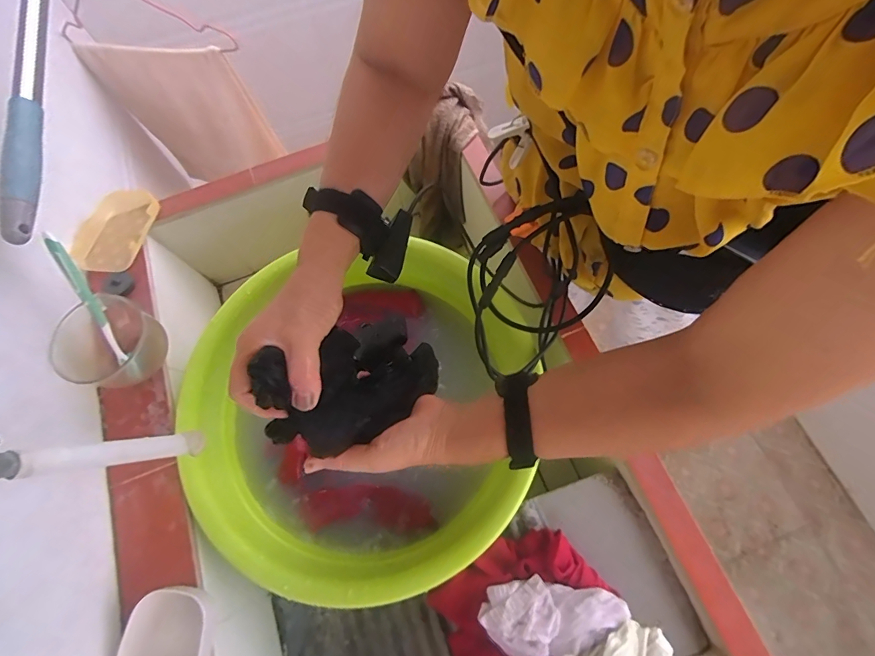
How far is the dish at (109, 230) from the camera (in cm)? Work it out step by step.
Opposite edges: (137, 189), (91, 271)
Physical span parallel to the image plane ~ 13.6 cm
Apparent span = sqrt((137 - 91)**2 + (271 - 189)**2) = 94 px
Focal length ~ 420 px
Depth = focal length * physical span / apparent span = 420 * 13.6 / 94 = 60.8 cm
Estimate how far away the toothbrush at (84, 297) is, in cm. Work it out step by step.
Opposite edges: (47, 233), (127, 361)
Physical span parallel to the image plane ~ 17.5 cm
Apparent span = sqrt((127 - 47)**2 + (361 - 233)**2) = 151 px
Depth = focal length * physical span / apparent span = 420 * 17.5 / 151 = 48.7 cm
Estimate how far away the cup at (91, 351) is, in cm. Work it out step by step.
Opposite edges: (49, 344), (168, 343)
Physical span parallel to the image plane ~ 14.4 cm
Apparent span = sqrt((168 - 49)**2 + (344 - 343)**2) = 119 px
Depth = focal length * physical span / apparent span = 420 * 14.4 / 119 = 50.8 cm
